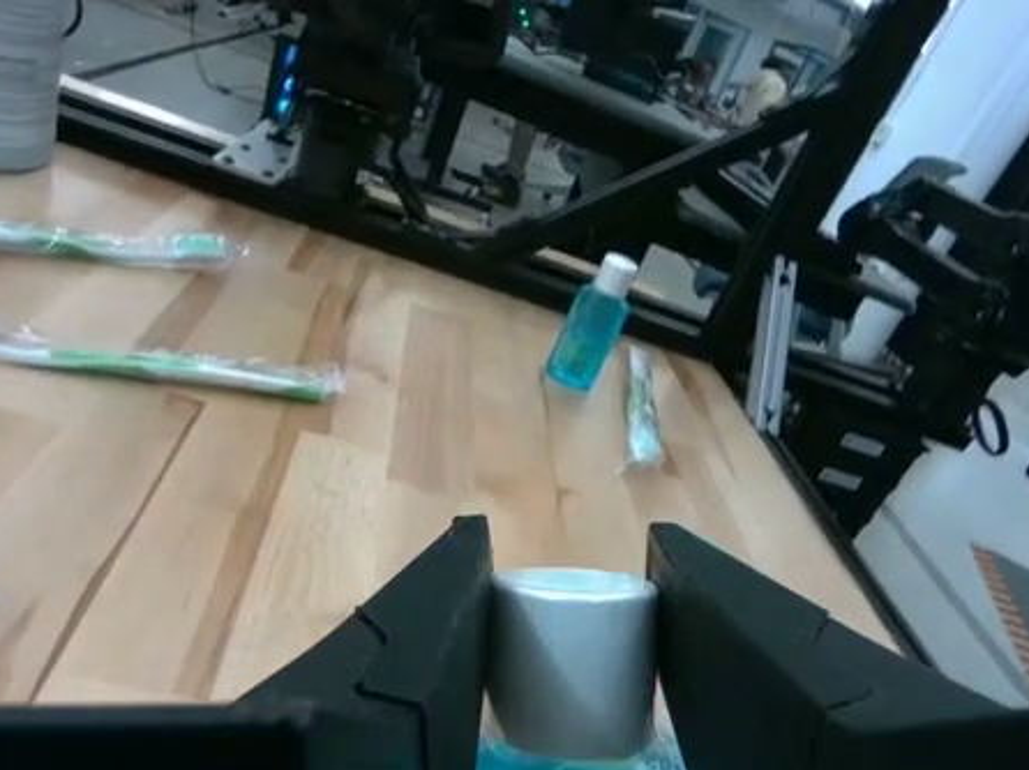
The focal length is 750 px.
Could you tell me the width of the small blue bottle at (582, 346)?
3.6 cm
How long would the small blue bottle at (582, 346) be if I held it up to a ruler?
9.2 cm
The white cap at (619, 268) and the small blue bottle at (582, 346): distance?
5.6 cm
